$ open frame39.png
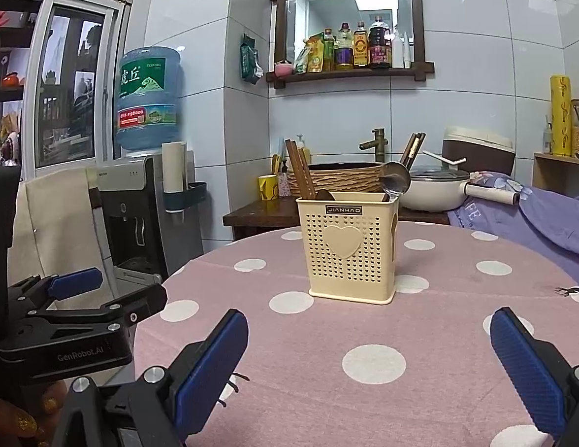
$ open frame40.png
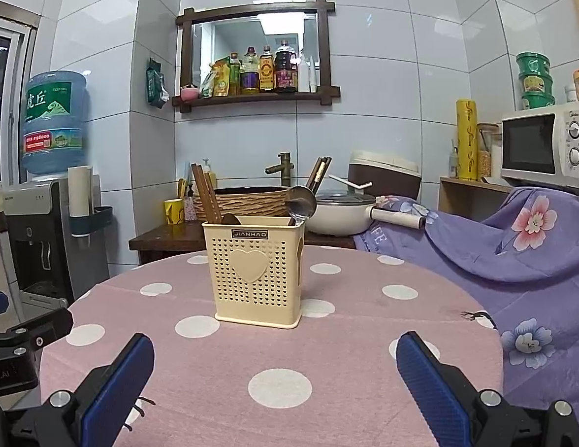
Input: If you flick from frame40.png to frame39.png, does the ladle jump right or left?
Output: Right.
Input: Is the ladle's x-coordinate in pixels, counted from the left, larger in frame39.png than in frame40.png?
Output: Yes.
